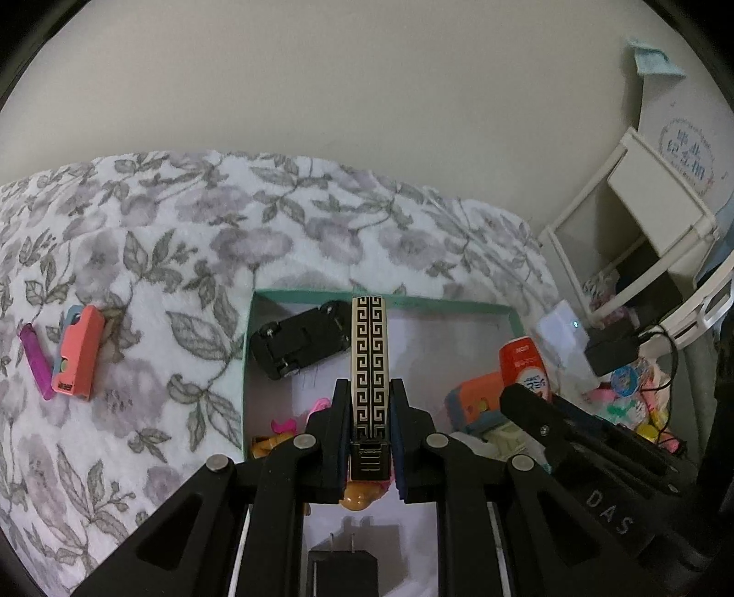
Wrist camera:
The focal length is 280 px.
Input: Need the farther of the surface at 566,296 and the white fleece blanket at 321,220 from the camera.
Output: the surface at 566,296
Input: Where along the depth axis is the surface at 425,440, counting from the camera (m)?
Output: about 0.08 meters
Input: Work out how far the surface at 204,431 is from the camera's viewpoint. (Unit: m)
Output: about 0.15 meters
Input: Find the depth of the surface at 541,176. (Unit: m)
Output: about 0.35 meters
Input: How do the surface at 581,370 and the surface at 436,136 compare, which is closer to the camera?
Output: the surface at 581,370
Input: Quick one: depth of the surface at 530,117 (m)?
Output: about 0.27 meters
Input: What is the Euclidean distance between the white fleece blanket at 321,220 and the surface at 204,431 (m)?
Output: about 0.21 meters
